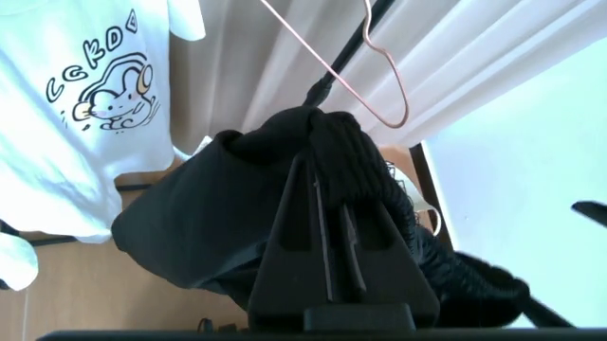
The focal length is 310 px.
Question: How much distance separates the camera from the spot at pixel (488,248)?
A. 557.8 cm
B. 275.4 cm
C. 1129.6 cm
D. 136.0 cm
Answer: D

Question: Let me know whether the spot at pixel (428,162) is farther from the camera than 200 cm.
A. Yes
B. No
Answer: B

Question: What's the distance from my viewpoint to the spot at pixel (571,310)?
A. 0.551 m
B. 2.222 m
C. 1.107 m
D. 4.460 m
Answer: C

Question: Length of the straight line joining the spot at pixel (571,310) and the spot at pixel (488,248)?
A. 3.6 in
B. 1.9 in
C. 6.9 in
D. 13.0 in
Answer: D

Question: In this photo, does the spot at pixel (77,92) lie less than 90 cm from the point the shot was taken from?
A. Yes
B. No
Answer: A

